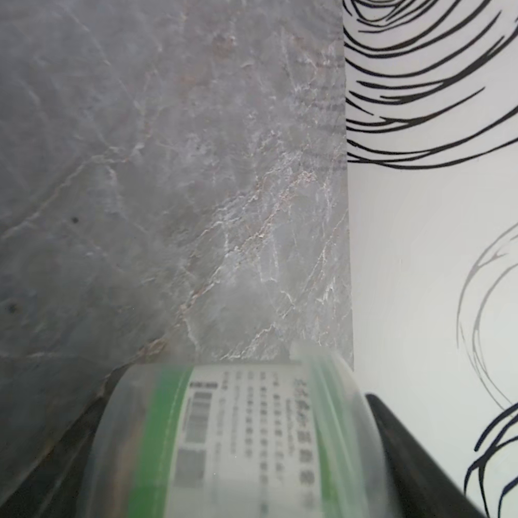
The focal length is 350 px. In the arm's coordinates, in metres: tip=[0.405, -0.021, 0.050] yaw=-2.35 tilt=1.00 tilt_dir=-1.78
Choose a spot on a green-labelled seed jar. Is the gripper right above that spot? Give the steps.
Green-labelled seed jar: pixel (232, 450)
Spot straight below the gripper: (140, 373)
Error right in the picture: about -0.023 m, ignoring height (the point only appears right of the landing spot because of the viewpoint)
Error up in the picture: about 0.009 m, ignoring height (the point only appears below the landing spot because of the viewpoint)
Picture right, in the arm's axes = (cos(yaw), sin(yaw)) = (cos(-2.35), sin(-2.35)) = (-0.703, -0.711)
Picture up, in the arm's axes = (-sin(yaw), cos(yaw)) = (0.711, -0.703)
Move = error right * picture right + error up * picture up = -0.023 * (-0.703, -0.711) + 0.009 * (0.711, -0.703) = (0.023, 0.010) m
New position = tip + move = (0.405, -0.021) + (0.023, 0.010) = (0.428, -0.011) m
Length of the move = sqrt(0.023^2 + 0.010^2) = 0.025 m
Lined up (within 0.02 m)? 0.025 >= 0.02, so no
